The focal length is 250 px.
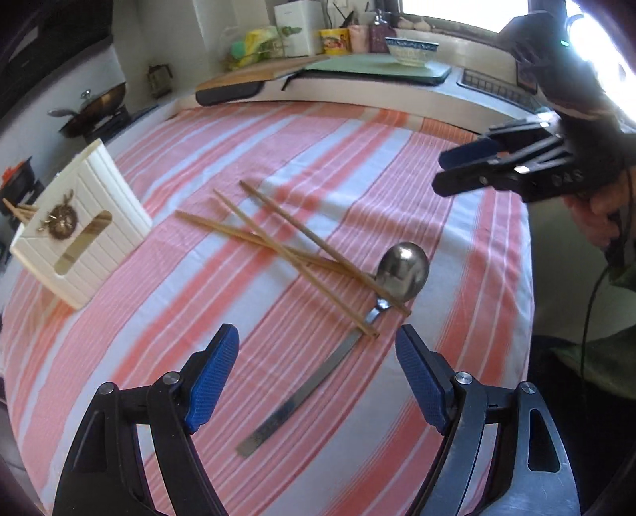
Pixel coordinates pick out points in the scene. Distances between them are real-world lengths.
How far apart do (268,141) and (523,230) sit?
349 mm

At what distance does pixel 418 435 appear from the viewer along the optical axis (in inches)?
4.13

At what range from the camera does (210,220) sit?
238 millimetres

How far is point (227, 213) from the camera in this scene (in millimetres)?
241

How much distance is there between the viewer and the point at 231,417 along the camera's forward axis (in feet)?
0.412

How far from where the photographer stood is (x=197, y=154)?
342mm

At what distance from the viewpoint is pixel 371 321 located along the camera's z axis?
0.511 ft

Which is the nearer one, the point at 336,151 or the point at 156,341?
the point at 156,341

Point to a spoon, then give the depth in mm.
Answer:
[402,270], 149 mm

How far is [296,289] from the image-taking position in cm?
17.9

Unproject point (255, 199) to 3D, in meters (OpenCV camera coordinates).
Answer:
(-0.066, -0.061, 0.248)

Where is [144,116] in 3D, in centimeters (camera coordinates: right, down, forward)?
(-54.2, -44.8, 53.2)

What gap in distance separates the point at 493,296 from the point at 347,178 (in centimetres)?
18.2

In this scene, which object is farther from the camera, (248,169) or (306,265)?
(248,169)

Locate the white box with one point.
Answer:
(78, 234)

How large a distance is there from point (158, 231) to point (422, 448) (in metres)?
0.316

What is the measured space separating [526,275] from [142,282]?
1.188ft

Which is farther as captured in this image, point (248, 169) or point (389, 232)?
point (248, 169)

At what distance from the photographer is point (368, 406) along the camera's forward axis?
122 millimetres
